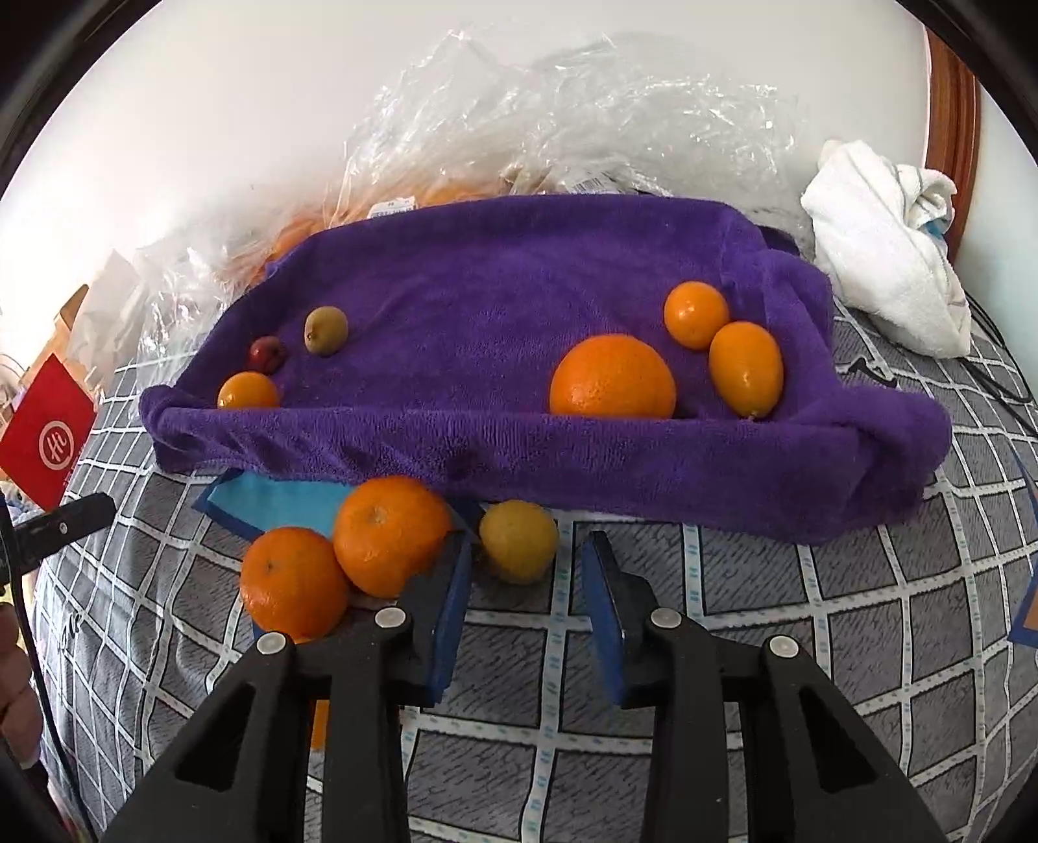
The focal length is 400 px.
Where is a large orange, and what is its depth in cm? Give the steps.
Location: (610, 373)
Opposite edges: (554, 374), (672, 377)
Size in pixels = sqrt((672 - 554)^2 + (377 - 374)^2) = 118 px
Physical size: about 3.8 cm
Distance = focal length * physical size / size in pixels = 400 * 3.8 / 118 = 12.9 cm
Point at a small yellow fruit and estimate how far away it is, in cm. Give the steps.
Location: (517, 531)
Opposite edges: (505, 501), (537, 579)
Size in pixels = sqrt((537 - 505)^2 + (579 - 501)^2) = 84 px
Physical size: about 2.5 cm
Distance = focal length * physical size / size in pixels = 400 * 2.5 / 84 = 11.9 cm
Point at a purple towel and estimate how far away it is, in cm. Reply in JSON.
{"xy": [466, 303], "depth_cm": 21.5}
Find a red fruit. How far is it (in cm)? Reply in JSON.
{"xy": [268, 352], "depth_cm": 19.6}
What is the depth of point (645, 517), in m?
0.127
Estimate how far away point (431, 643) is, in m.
0.067
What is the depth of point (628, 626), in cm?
7.0
